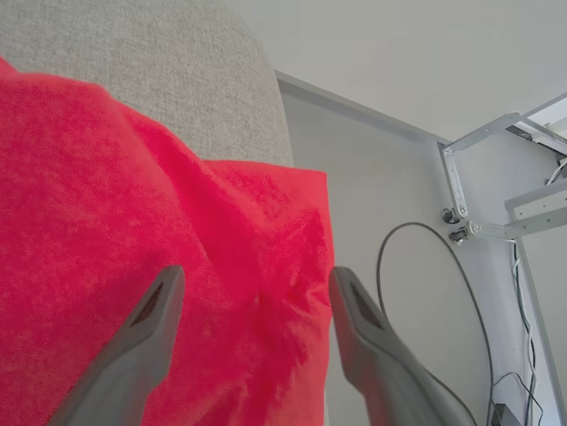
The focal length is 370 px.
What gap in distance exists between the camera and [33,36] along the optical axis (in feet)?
0.618

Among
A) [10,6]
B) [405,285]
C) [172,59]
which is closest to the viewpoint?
[10,6]

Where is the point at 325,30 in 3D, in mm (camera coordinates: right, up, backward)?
(72, 319, -651)

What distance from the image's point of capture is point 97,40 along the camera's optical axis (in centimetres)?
21.5

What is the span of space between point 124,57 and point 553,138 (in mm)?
1239

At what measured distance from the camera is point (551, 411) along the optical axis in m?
0.846

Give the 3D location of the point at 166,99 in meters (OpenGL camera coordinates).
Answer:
(-0.075, 0.073, -0.232)

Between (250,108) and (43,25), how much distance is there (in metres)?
0.142

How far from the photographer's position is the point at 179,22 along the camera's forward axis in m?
0.268

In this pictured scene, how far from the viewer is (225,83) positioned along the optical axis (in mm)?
276

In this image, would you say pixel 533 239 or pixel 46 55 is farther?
pixel 533 239

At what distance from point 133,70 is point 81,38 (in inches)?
1.33

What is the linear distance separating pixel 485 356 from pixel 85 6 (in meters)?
0.941

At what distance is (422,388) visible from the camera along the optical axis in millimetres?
70

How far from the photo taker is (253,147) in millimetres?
262

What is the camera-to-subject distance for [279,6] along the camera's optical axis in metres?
0.609

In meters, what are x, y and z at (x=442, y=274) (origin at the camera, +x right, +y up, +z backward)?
(0.350, -0.136, -0.848)

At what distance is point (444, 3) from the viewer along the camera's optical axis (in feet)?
2.005

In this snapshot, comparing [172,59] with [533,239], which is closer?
[172,59]

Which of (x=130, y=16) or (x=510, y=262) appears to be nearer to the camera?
(x=130, y=16)

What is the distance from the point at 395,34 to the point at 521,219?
0.520 meters

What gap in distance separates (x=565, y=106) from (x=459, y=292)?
1.852 feet

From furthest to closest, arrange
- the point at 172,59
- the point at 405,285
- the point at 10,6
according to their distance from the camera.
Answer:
1. the point at 405,285
2. the point at 172,59
3. the point at 10,6
